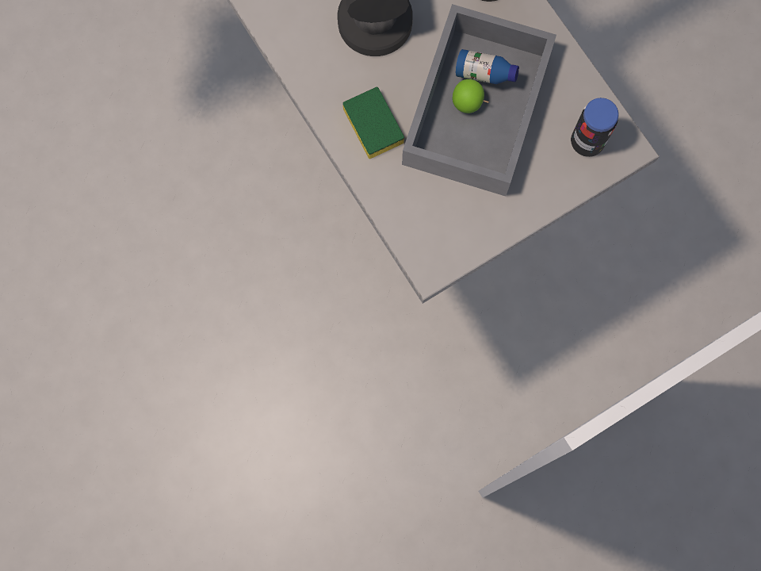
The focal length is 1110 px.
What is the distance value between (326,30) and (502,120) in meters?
0.378

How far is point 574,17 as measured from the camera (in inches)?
121.94

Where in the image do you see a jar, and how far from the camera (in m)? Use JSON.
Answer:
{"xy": [594, 127], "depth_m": 1.923}

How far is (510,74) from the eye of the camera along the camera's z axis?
6.604 feet

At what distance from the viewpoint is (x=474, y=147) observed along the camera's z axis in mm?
2056

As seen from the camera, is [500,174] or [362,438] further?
[362,438]

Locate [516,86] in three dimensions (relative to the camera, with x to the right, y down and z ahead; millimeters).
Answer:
(255, -373, 2084)

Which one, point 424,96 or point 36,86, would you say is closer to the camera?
point 424,96

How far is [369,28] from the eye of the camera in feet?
6.746

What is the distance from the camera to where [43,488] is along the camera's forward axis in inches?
110.17

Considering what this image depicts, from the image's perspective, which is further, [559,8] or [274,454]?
[559,8]

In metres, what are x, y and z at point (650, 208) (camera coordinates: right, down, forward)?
(0.721, -0.204, 2.968)

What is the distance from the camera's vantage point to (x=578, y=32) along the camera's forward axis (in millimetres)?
3087

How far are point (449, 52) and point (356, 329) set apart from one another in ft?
3.234

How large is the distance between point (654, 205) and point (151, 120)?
1.377 meters

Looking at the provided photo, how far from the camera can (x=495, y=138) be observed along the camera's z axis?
81.12 inches

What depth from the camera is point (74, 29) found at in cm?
309.0

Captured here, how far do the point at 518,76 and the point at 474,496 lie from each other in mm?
1160
